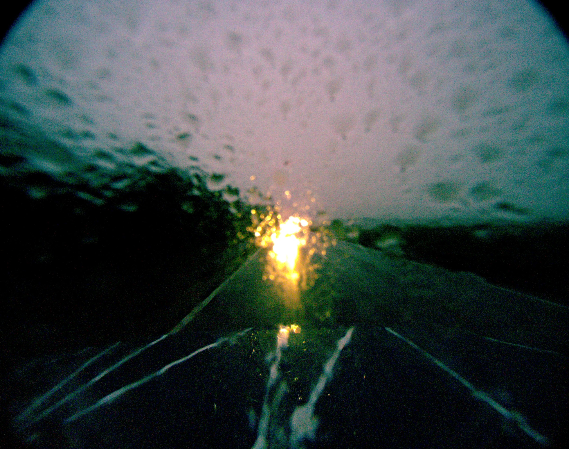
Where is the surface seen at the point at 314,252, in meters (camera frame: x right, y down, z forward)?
(1.69, 1.50, 11.73)

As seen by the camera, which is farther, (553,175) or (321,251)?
(321,251)

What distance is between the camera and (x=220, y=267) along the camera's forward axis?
890 cm

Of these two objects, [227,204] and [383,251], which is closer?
[383,251]

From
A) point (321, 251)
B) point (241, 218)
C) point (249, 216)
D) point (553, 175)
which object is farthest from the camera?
point (249, 216)

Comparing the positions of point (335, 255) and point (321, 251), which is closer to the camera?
point (335, 255)

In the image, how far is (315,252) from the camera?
11527mm

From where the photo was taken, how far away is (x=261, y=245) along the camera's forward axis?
17.0m

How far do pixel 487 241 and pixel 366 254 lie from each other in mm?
23322

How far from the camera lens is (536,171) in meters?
1.66

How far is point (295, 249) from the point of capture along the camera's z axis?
13.5m

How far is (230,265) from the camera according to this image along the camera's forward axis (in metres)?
9.18

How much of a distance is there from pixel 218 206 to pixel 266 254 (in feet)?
54.6

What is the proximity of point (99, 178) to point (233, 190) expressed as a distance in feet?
80.7

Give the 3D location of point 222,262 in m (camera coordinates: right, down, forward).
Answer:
(-3.28, 1.84, 10.39)

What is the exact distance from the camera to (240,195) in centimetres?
3501

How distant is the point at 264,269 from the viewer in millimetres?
7706

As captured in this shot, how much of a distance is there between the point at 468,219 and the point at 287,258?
8.11m

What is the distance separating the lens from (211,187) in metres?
18.7

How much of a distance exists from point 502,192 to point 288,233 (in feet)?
85.6

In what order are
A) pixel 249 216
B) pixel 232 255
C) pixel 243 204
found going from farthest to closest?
pixel 249 216 > pixel 243 204 > pixel 232 255

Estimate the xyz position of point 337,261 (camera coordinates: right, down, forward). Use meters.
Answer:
(2.33, 1.55, 8.88)

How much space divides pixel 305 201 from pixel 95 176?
1122cm
